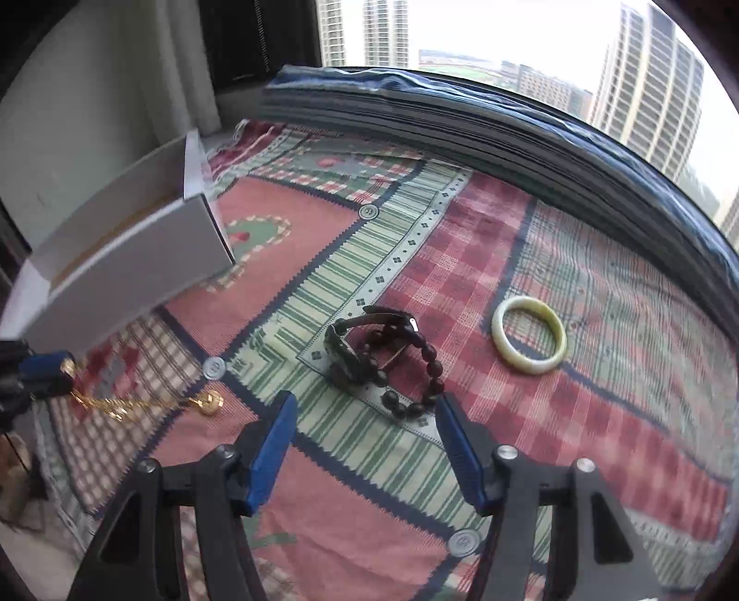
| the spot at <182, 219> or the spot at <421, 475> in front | the spot at <421, 475> |
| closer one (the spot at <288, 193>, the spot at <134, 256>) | the spot at <134, 256> |
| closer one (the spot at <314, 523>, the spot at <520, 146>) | the spot at <314, 523> |
